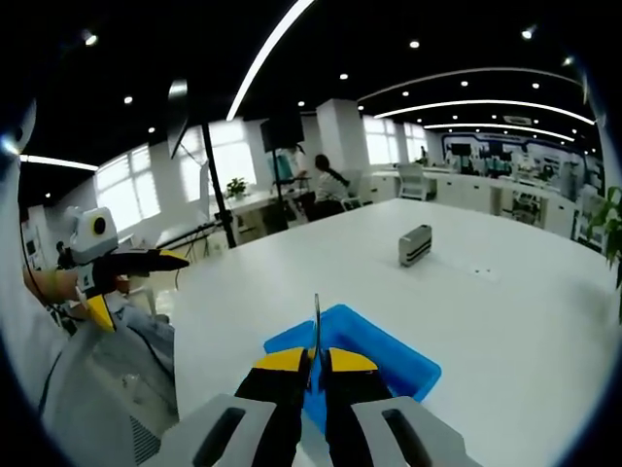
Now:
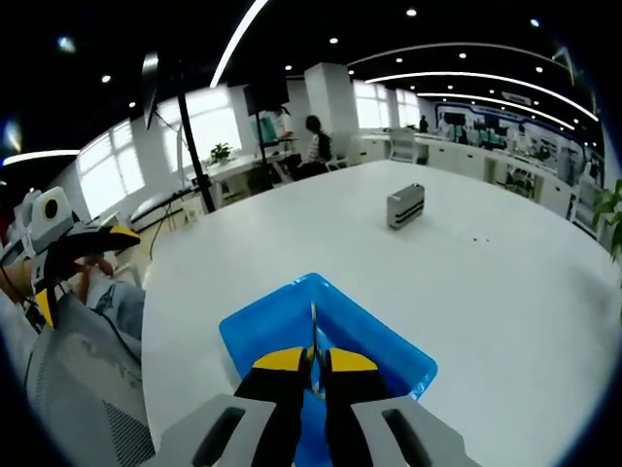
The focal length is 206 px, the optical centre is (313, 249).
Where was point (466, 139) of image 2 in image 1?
[473, 169]
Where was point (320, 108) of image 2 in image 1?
[331, 145]
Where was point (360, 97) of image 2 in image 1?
[369, 133]
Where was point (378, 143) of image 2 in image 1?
[388, 180]
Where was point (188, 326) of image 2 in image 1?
[222, 348]
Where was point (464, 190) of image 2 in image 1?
[469, 224]
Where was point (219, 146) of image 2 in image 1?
[235, 180]
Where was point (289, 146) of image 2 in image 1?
[304, 184]
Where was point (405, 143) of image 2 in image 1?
[414, 179]
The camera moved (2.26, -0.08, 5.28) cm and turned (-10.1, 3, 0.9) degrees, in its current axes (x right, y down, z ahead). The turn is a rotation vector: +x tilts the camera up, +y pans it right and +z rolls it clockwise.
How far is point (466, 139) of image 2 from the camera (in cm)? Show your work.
Same point in image 1: (473, 169)
Lens distortion: too large to triangulate
Estimated depth ≈ 332.7 cm
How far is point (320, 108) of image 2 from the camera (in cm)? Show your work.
Same point in image 1: (331, 145)
Lens distortion: too large to triangulate
Estimated depth ≈ 338.1 cm
